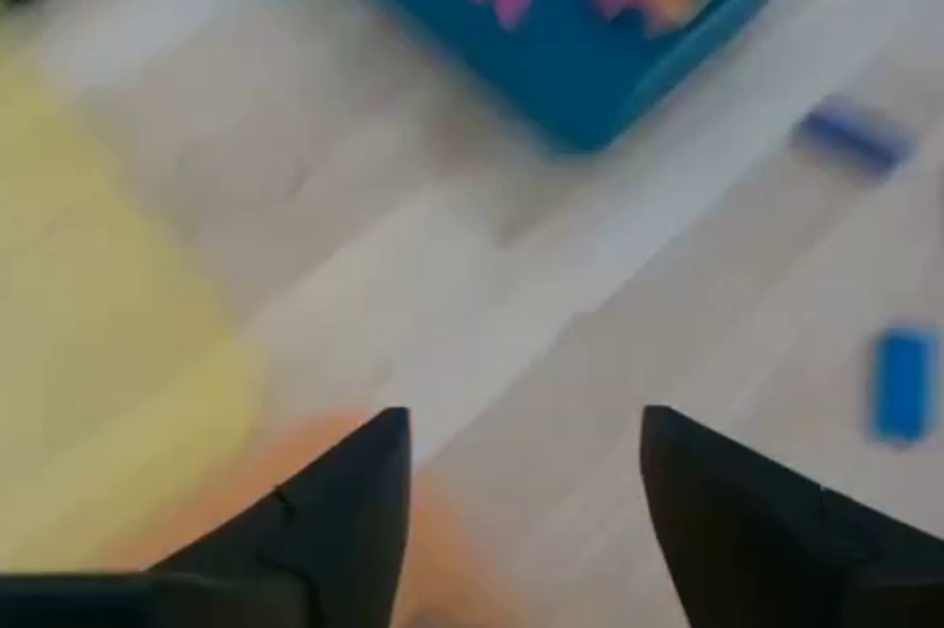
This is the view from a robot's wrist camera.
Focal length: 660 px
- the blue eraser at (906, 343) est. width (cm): 2.6
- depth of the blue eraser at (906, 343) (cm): 28.9
